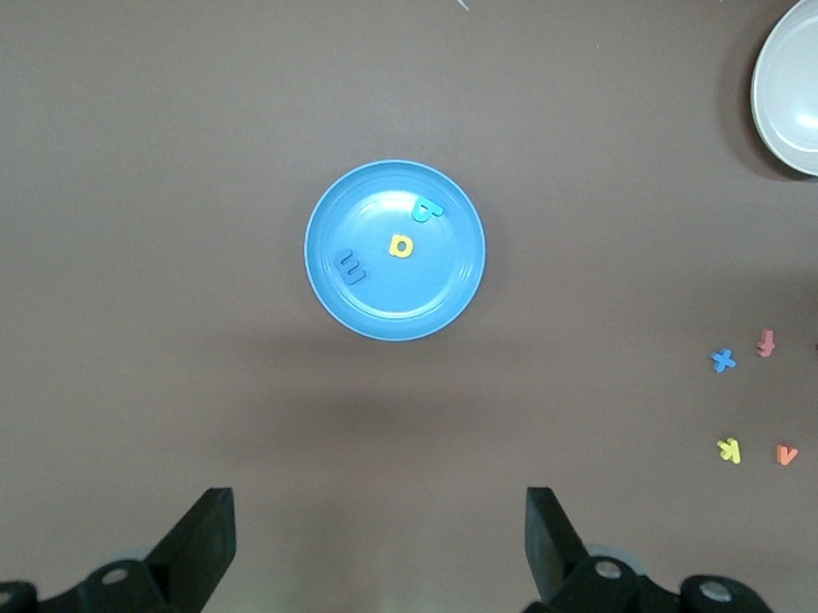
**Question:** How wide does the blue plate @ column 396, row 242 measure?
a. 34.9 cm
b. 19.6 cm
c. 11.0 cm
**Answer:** b

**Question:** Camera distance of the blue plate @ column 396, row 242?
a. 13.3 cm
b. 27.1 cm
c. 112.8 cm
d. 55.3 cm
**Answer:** d

